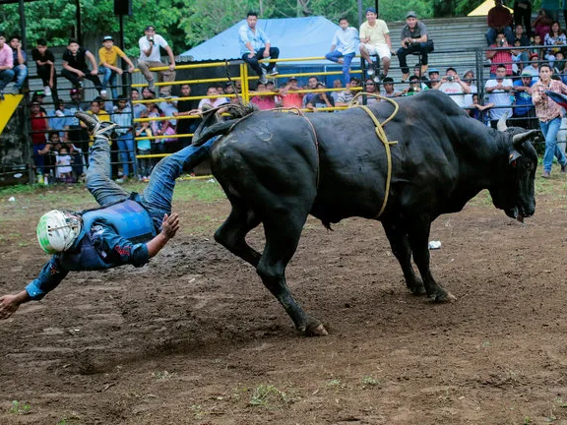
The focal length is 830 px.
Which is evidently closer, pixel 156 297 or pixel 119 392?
pixel 119 392

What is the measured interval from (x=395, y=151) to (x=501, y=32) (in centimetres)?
1171

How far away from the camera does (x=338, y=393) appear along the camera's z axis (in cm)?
479

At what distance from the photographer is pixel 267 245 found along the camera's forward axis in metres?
6.09

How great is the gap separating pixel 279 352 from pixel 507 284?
253cm

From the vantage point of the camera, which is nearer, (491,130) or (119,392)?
(119,392)

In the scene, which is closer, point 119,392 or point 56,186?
point 119,392

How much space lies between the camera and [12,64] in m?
16.2

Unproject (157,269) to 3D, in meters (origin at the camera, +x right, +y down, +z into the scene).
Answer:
(-1.31, 0.59, 8.68)

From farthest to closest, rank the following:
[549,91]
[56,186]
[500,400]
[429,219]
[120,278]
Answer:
[56,186] → [549,91] → [120,278] → [429,219] → [500,400]

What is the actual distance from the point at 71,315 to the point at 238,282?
1618 mm

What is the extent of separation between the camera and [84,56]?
17.2 metres

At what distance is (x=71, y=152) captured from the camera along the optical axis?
55.0 ft

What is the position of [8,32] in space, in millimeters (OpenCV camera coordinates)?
(-8574, -5599, 26036)

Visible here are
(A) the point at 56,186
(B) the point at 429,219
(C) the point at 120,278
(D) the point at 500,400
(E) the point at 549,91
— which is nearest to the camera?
(D) the point at 500,400

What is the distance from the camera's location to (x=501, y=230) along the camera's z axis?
9.56m

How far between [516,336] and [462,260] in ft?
8.62

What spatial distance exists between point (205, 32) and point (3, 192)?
53.0 feet

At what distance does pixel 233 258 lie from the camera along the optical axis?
8975mm

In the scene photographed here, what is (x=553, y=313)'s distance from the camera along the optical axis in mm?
6309

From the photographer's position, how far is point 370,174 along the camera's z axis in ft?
21.1

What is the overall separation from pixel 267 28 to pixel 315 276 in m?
17.5

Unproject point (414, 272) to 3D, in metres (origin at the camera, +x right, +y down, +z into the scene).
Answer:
(1.24, 0.56, 7.84)
